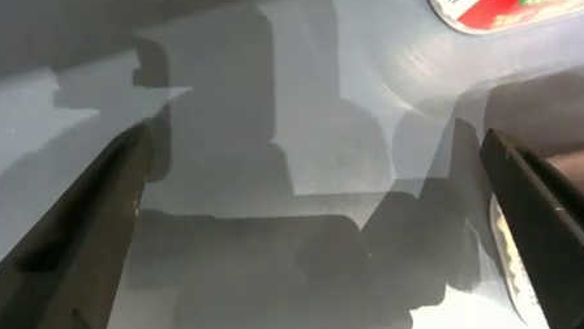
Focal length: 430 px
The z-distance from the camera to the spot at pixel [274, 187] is 12.6 cm.
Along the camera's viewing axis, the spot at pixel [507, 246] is 13.4 cm out.
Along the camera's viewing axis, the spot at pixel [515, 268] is 13.4 cm out.
